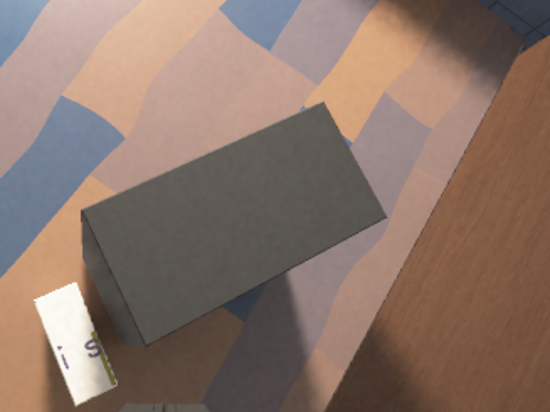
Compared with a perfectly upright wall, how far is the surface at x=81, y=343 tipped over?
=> about 90 deg
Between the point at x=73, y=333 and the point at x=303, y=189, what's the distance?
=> about 165mm
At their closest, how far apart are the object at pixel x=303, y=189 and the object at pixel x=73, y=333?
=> about 15mm
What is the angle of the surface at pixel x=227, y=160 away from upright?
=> about 90 deg
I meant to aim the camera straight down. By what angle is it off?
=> about 20 deg
